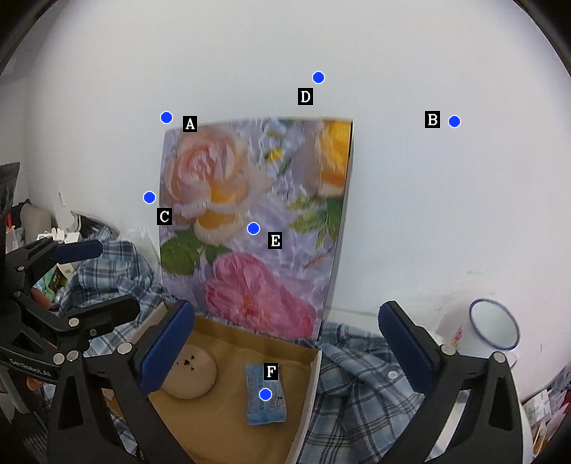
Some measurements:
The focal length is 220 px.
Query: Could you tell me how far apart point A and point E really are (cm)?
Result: 26
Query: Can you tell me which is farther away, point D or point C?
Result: point C
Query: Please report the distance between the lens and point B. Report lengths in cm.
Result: 19
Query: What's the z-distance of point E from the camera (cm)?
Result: 27
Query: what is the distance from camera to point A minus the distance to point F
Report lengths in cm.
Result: 11
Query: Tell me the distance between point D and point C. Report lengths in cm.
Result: 37
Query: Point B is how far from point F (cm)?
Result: 39
